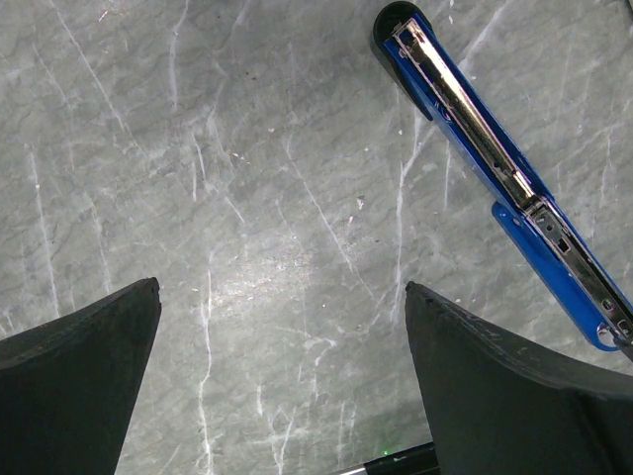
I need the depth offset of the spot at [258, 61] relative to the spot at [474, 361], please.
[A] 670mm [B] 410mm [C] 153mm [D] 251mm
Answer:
[C]
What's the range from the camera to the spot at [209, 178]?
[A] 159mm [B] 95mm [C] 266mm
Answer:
[C]
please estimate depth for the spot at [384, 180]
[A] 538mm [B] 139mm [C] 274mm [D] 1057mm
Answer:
[C]
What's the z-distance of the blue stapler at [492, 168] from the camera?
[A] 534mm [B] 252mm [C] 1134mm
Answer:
[B]
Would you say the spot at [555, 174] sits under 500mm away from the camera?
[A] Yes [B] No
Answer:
[A]
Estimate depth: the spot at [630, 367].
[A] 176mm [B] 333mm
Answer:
[B]
